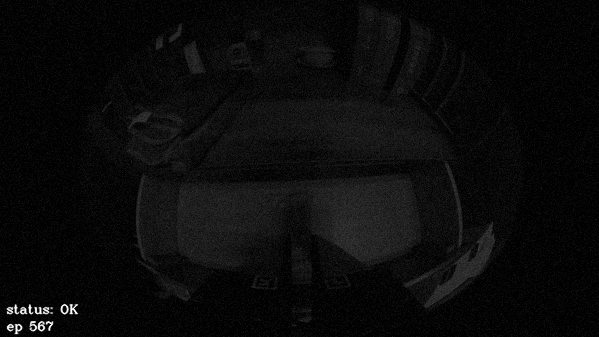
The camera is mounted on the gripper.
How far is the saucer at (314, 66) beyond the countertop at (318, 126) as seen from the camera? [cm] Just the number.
7.3
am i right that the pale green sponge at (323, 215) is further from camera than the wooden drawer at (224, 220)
No.
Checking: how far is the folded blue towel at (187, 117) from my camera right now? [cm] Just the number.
11.3
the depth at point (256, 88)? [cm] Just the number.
21.5
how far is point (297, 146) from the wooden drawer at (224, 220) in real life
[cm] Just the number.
19.7
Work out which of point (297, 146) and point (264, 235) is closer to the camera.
point (297, 146)
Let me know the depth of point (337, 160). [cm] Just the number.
15.0
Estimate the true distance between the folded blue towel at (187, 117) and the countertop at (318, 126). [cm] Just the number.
15.0
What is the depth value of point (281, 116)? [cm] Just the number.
18.0
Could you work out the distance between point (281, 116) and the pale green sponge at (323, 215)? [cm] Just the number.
14.4
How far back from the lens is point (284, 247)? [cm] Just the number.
10.8
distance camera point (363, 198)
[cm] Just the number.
25.1
